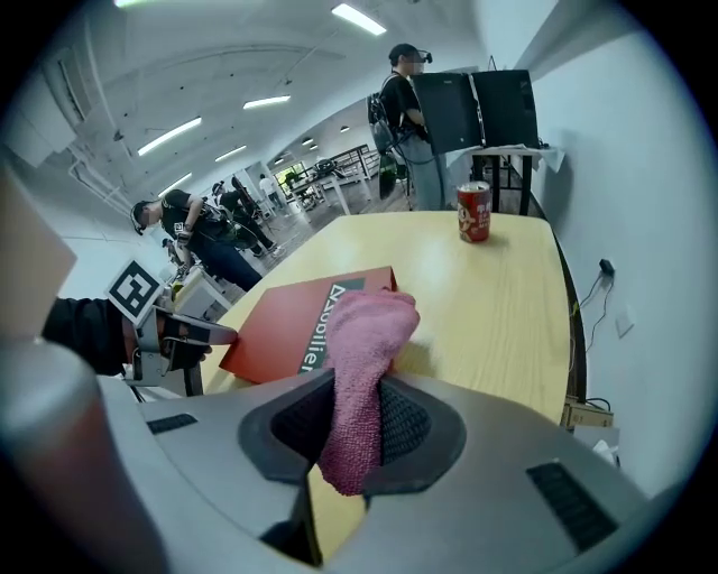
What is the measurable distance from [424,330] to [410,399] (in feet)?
0.418

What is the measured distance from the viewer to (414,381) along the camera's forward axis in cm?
7.7

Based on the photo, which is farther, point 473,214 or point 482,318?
point 473,214

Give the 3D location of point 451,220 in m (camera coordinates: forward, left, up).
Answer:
(0.318, -0.198, 0.133)

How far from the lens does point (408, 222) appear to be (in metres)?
0.374

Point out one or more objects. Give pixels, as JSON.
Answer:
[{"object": "cloth", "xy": [369, 326]}]

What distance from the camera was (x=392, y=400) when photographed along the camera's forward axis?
2.82 inches

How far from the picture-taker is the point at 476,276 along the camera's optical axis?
0.200m

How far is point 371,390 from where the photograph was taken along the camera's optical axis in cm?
7.9

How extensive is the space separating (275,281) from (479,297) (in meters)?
0.428

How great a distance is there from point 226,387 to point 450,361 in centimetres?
32.8

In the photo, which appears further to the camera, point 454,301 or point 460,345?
point 454,301

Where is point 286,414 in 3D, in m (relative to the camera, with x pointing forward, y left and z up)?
(0.055, 0.028, -0.053)

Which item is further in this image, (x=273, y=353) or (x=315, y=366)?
(x=273, y=353)

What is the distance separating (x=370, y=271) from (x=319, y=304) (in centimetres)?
8.2

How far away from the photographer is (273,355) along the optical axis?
0.185m

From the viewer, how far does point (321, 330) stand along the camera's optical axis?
186 millimetres

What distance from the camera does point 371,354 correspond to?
93 millimetres
